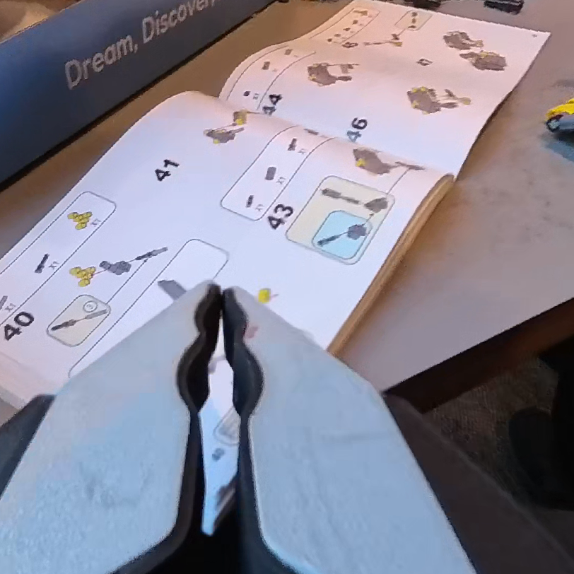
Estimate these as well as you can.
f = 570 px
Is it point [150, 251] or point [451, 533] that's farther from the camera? Point [150, 251].
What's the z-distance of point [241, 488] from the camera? Approx. 7.8 cm.
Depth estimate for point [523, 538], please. Approx. 7.3 cm.
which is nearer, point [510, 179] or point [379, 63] Point [510, 179].
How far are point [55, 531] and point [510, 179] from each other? Approx. 25.3 cm.
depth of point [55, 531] Approx. 6.7 cm.
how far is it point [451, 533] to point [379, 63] Approx. 30.3 cm.
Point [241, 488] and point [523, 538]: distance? Approx. 3.7 cm.
